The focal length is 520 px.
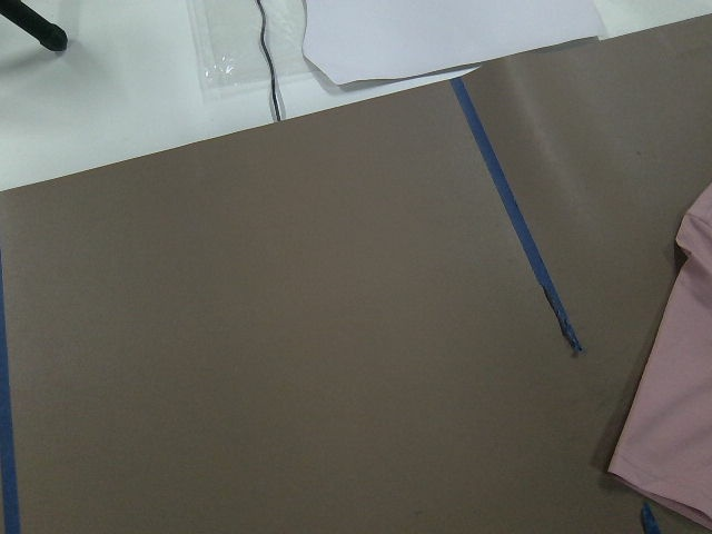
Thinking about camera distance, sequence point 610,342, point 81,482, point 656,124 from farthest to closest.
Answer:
point 656,124, point 610,342, point 81,482

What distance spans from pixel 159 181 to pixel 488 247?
27.1 centimetres

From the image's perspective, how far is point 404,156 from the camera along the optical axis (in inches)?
17.00

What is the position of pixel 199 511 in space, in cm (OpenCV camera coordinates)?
(-10.4, 16.1, 34.4)

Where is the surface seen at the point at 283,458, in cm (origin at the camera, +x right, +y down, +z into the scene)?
(-5.0, 12.9, 35.5)

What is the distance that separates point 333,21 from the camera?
0.604 meters

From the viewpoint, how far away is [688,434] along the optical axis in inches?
14.09

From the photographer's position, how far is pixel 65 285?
1.301 ft

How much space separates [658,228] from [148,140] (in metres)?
0.496

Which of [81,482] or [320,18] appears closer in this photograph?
[81,482]

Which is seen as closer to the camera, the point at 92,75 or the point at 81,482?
the point at 81,482

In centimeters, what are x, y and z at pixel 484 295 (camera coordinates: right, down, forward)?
(9.7, 1.9, 39.2)

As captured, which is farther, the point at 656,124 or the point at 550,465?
the point at 656,124

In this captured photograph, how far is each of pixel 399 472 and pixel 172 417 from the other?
163 mm

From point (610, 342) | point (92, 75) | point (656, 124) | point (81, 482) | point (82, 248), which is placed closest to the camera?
point (81, 482)

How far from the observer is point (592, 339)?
0.381 metres

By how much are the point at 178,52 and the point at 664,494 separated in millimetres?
623

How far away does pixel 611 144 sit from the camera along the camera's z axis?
43.5 centimetres

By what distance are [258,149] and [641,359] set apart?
33.9cm

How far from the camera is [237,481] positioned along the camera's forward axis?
350 mm

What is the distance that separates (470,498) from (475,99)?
1.049 ft

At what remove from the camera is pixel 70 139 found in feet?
1.820

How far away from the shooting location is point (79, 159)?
0.547 m
